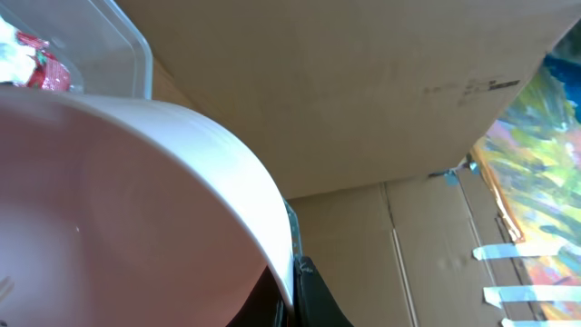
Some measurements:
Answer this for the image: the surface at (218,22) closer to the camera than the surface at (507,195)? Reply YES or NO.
YES
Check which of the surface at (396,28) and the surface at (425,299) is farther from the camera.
surface at (425,299)
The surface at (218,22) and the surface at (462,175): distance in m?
1.10
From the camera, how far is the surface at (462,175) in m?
1.18
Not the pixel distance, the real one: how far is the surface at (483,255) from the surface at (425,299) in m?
0.26
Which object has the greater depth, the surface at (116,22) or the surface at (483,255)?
surface at (483,255)
